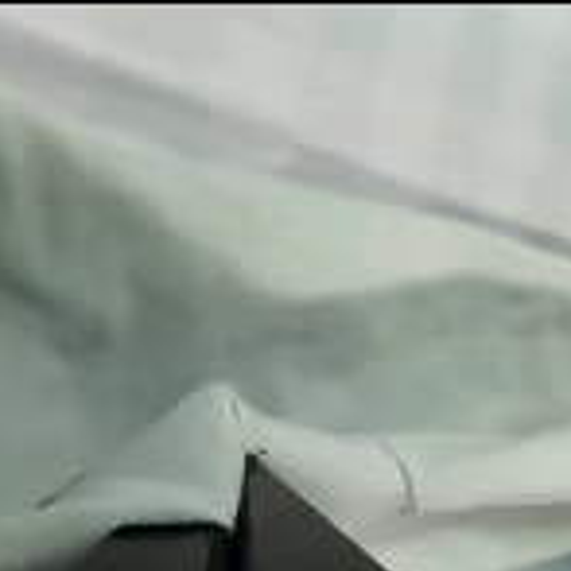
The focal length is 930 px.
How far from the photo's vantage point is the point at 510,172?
1.315 feet

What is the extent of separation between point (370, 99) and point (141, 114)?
98 mm

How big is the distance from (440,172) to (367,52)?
6.4 centimetres

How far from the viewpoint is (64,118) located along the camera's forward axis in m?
0.243

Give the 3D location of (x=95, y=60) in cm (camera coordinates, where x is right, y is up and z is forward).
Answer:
(-5.0, 5.9, 24.7)

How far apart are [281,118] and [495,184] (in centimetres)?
12.9

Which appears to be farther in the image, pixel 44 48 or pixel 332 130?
pixel 332 130

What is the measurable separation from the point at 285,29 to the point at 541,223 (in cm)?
18.3

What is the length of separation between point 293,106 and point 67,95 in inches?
3.31

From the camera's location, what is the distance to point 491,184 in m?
0.392

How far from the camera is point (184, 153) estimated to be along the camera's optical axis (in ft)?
0.897

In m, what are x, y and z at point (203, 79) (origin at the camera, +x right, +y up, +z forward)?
(-0.024, 0.060, 0.275)

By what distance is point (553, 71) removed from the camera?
0.409m

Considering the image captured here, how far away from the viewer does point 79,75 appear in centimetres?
24.5

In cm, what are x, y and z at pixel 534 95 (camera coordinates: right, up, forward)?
(10.4, 7.9, 40.2)

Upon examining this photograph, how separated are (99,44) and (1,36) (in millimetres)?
29

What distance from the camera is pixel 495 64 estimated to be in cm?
37.9

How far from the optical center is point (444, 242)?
1.220 feet

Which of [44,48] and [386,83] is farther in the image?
[386,83]

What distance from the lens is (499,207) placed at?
0.400 m
